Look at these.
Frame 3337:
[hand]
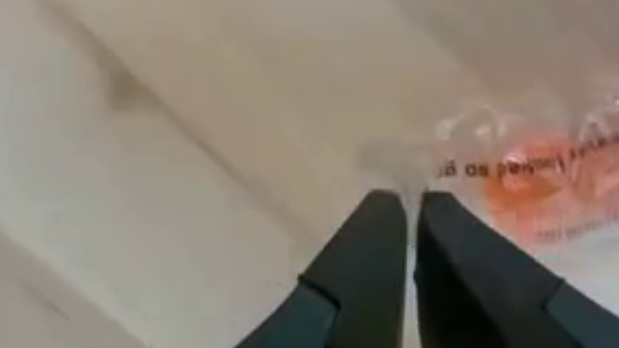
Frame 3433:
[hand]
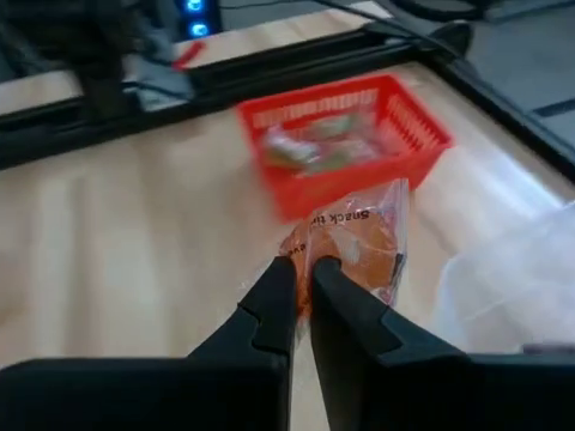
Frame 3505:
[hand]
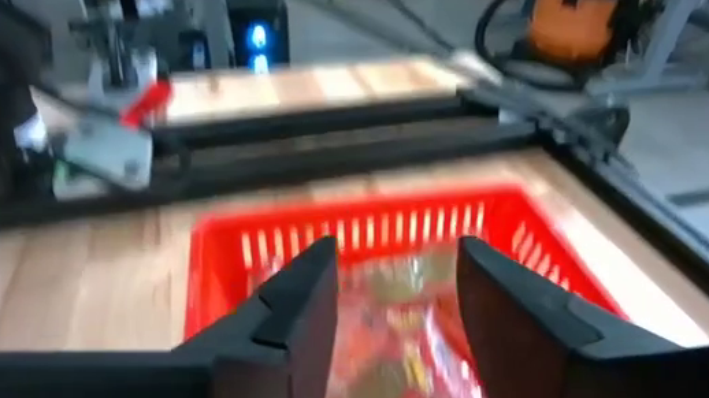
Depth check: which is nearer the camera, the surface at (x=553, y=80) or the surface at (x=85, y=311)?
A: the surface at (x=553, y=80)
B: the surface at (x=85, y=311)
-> B: the surface at (x=85, y=311)
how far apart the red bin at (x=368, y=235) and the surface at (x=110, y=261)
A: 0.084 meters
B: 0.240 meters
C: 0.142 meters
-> C: 0.142 meters
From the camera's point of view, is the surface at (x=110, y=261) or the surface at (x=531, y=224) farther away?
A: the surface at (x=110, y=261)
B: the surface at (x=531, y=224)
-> A: the surface at (x=110, y=261)
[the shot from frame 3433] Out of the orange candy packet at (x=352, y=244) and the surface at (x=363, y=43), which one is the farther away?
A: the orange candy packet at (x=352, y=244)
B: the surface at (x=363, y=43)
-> B: the surface at (x=363, y=43)
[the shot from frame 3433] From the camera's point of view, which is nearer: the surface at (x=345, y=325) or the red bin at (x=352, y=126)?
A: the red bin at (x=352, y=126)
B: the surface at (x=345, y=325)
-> B: the surface at (x=345, y=325)
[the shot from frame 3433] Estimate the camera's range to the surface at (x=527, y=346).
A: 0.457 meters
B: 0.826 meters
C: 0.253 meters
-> C: 0.253 meters
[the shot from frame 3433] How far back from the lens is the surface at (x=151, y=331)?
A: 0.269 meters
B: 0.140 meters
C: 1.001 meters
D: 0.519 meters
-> A: 0.269 meters
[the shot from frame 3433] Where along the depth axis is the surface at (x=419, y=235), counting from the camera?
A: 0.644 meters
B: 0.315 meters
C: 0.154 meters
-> B: 0.315 meters
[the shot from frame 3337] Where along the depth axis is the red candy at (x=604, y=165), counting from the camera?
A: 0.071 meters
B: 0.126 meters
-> B: 0.126 meters
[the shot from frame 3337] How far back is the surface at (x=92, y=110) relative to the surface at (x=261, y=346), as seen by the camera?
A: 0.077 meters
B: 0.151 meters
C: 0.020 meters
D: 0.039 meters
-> A: 0.077 meters
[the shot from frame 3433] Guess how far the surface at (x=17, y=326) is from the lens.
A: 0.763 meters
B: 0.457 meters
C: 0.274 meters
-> C: 0.274 meters
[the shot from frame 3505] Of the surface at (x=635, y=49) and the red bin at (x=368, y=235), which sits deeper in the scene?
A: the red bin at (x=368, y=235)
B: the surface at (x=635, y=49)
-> B: the surface at (x=635, y=49)
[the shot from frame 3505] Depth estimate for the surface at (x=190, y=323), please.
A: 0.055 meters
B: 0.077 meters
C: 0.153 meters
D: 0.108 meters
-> C: 0.153 meters
